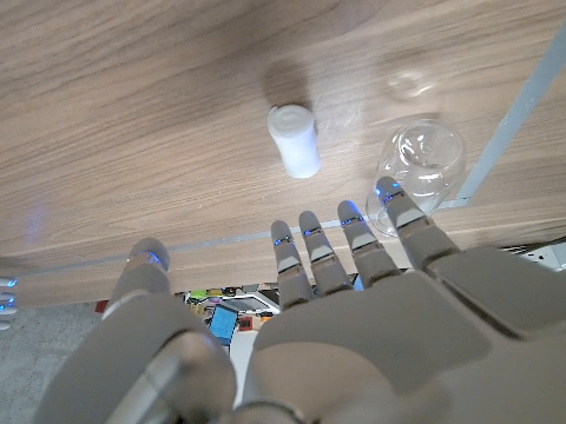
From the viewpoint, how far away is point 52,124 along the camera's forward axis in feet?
0.692

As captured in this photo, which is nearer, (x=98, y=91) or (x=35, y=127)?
(x=98, y=91)

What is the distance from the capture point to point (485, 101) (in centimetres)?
21.9

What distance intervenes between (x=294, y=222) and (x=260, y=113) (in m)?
0.185

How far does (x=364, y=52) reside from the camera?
179 millimetres

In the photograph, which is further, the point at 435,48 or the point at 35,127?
the point at 35,127

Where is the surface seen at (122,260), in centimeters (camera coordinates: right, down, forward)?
(-30.7, 8.6, 47.8)

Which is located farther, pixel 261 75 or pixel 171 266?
pixel 171 266

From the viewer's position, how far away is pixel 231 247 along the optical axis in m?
0.444

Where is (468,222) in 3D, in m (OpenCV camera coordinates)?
(0.274, 0.015, 0.402)

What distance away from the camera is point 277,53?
0.176 metres

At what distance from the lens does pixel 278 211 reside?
0.347m

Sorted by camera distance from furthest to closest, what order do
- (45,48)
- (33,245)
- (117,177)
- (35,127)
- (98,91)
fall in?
(33,245) → (117,177) → (35,127) → (98,91) → (45,48)

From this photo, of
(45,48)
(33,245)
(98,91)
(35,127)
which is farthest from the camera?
(33,245)

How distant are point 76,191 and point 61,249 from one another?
204 mm

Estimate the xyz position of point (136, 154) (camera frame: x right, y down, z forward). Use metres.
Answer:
(-0.141, -0.050, 0.245)

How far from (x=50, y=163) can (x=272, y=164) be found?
220 mm

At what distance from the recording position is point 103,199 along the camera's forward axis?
304mm

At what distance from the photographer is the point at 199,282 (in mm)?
617

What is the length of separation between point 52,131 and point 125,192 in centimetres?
9.1

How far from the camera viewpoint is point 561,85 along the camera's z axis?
0.691 ft

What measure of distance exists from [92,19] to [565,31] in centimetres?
28.8

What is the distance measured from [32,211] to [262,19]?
36.4 centimetres
